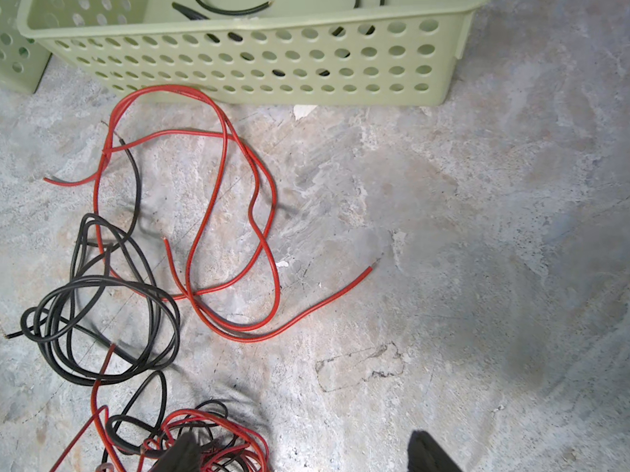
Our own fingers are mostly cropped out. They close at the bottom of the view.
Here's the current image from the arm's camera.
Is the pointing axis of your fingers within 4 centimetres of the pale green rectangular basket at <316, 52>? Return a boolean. false
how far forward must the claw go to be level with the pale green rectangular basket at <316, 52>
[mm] 166 millimetres
